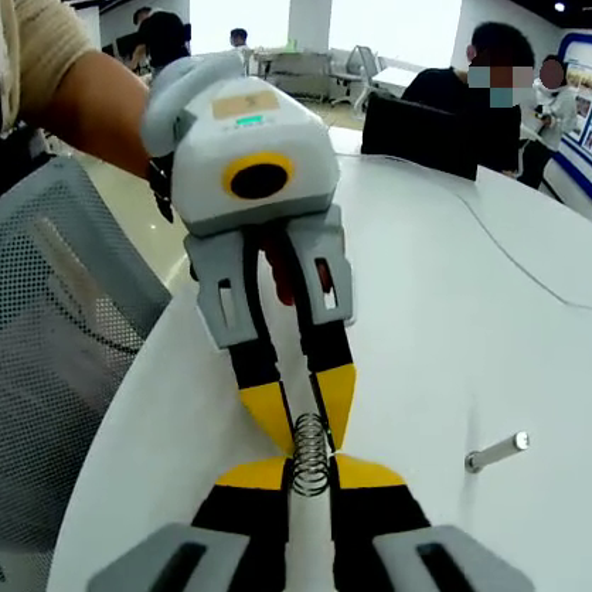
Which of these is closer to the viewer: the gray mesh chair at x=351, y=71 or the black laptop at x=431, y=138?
Should be the black laptop.

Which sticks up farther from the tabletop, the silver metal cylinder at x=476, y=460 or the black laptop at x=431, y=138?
The black laptop is taller.

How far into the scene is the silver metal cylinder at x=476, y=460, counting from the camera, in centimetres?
Maybe 16.6cm.

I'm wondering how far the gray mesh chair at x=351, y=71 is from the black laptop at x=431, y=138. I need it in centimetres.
Close to 407.5cm.

